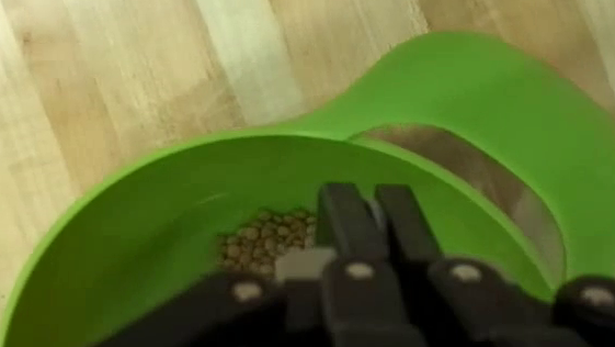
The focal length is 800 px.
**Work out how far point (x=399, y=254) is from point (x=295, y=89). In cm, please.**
roughly 18.6 centimetres

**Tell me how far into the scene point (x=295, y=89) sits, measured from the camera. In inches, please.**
Depth: 12.7 inches.

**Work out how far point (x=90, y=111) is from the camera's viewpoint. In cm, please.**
I'd estimate 33.1 centimetres.

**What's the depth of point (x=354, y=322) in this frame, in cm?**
Approximately 11.0 centimetres.

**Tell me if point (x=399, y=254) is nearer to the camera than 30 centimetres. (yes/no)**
yes

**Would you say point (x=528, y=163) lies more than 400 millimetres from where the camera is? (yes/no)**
no

